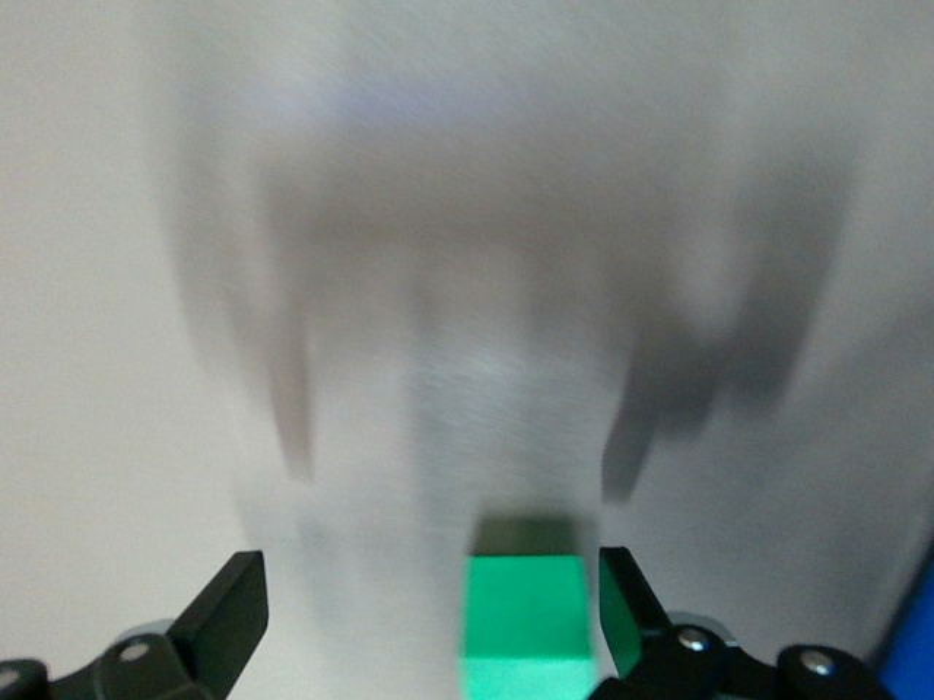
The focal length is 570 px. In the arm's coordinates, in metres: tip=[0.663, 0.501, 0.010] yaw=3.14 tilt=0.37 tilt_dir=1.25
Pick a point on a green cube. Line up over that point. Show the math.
Green cube: pixel (526, 620)
Spot straight below the gripper: (440, 525)
Gap right in the picture: about 0.028 m
Gap up in the picture: about -0.006 m
Picture right, in the arm's axes = (cos(yaw), sin(yaw)) = (cos(3.14), sin(3.14)) = (-1.000, 0.002)
Picture up, in the arm's axes = (-sin(yaw), cos(yaw)) = (-0.002, -1.000)
Move = gap right * picture right + gap up * picture up = 0.028 * (-1.000, 0.002) + (-0.006) * (-0.002, -1.000) = (-0.028, 0.006) m
Goal = tip + move = (0.663, 0.501) + (-0.028, 0.006) = (0.635, 0.507) m
Distance to move = sqrt((-0.028)^2 + 0.006^2) = 0.029 m
Lined up before the move (within 0.02 m)? 0.029 >= 0.02, so no
